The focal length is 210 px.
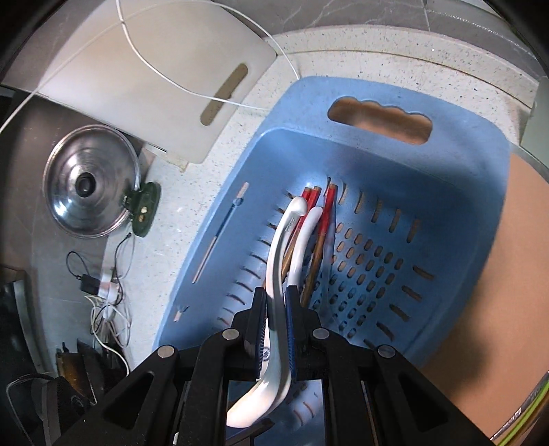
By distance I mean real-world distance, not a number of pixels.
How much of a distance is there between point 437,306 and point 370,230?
9.3 cm

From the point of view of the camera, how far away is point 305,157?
170 millimetres

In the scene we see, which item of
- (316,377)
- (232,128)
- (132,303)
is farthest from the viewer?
(132,303)

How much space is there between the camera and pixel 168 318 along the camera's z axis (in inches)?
7.20

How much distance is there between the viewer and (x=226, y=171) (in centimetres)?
29.0

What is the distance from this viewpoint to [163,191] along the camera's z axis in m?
0.398

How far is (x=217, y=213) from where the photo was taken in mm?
166

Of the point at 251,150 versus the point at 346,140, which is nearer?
the point at 346,140

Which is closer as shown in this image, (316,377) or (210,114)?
(316,377)

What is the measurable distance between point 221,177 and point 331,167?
186 millimetres

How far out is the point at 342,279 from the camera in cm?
17.0

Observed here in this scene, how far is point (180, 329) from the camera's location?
0.199m

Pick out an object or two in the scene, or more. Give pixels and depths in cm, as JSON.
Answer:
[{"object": "pale-blue slotted plastic basket", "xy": [446, 165], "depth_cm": 7.8}]

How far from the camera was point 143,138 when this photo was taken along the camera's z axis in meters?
0.250

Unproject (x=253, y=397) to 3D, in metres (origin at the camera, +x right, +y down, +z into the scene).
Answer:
(-0.013, 0.090, 0.095)

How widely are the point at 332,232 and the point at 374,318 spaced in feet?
0.269

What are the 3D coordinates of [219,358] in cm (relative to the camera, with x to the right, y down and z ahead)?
(-1.9, 4.1, 6.2)

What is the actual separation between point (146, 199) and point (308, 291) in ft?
1.401
